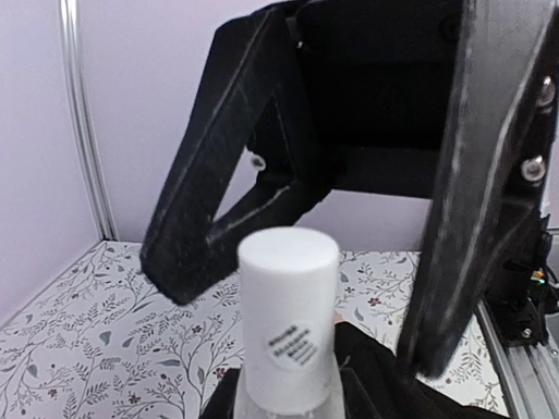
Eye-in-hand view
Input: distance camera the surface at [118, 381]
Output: roughly 390 mm
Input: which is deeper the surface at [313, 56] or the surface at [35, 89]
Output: the surface at [35, 89]
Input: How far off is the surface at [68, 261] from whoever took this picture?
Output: roughly 669 mm
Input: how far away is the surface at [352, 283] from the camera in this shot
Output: roughly 556 mm
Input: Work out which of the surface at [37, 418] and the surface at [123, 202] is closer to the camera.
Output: the surface at [37, 418]
